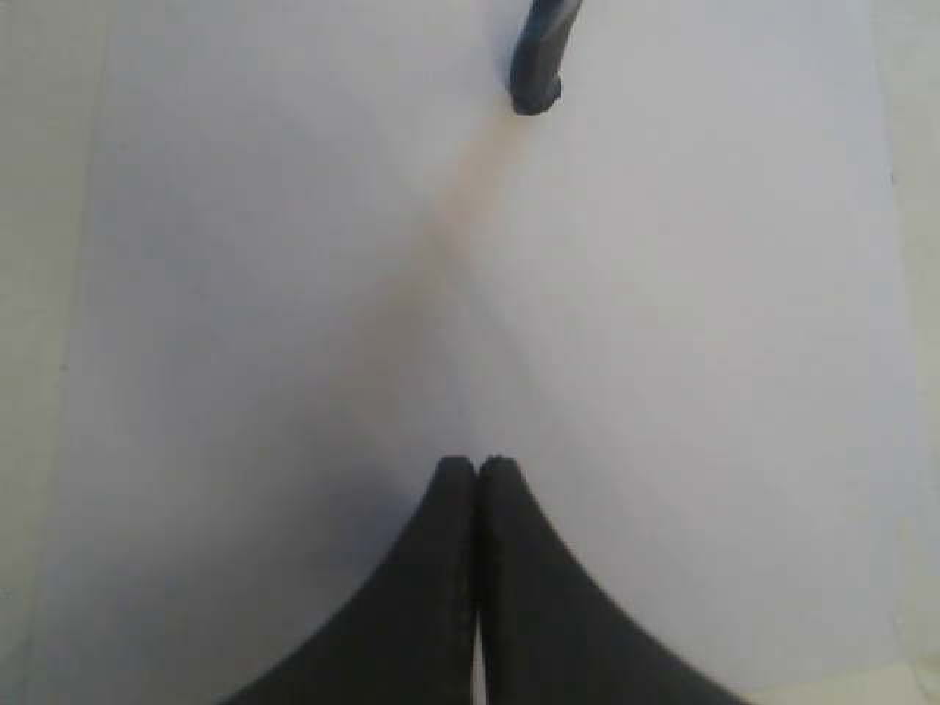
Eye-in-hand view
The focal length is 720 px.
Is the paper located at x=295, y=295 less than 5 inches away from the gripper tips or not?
yes

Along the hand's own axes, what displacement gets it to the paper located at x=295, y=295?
left by 1.3 inches, up by 1.1 inches and forward by 1.1 inches

